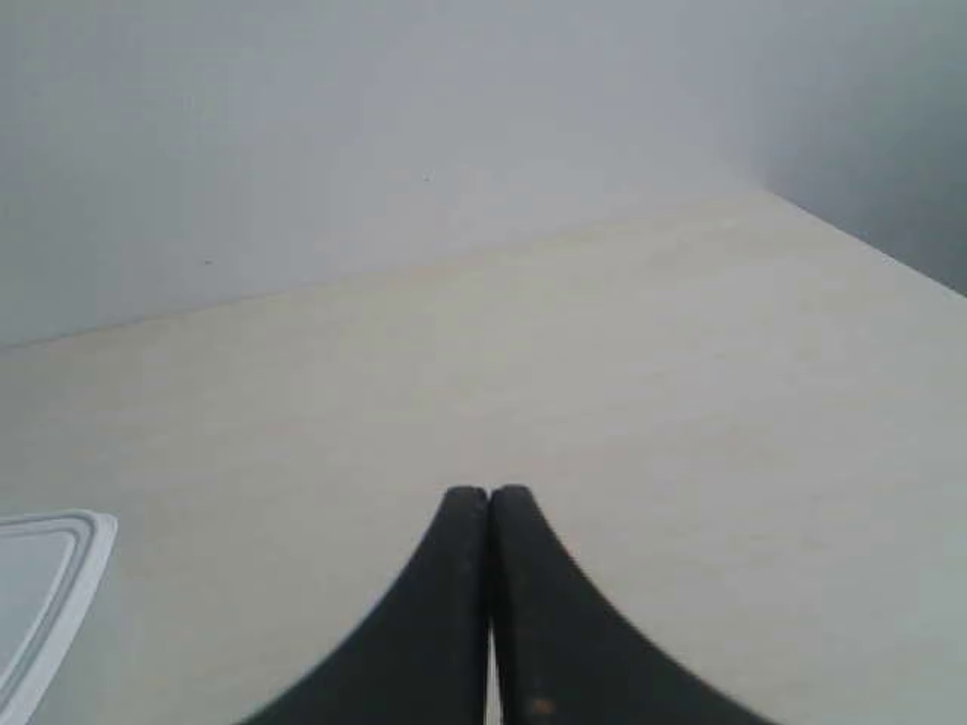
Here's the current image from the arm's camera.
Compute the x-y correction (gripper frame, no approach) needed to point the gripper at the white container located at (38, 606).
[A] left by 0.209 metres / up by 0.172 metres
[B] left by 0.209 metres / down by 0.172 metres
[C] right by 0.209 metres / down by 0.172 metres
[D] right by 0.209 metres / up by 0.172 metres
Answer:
[B]
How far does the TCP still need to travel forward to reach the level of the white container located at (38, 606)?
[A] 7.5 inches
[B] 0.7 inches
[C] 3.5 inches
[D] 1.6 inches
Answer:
[A]
